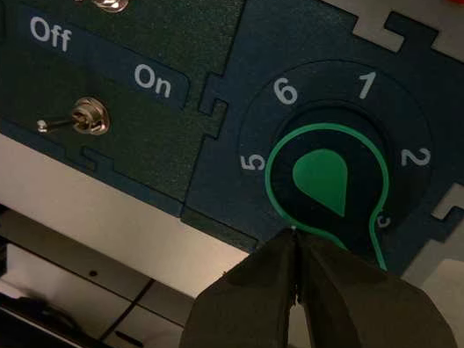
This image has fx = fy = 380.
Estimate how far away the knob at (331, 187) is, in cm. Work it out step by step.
True size ≈ 4.1 cm
Opposite edges: (266, 183), (388, 191)
Size in the image = √((388 - 266)² + (191 - 183)²) = 122 px
Distance = focal length × true size / size in the image = 380 × 4.1 / 122 = 12.8 cm
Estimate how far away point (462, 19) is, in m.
0.113
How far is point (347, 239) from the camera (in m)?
0.132
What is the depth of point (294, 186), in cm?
12.7
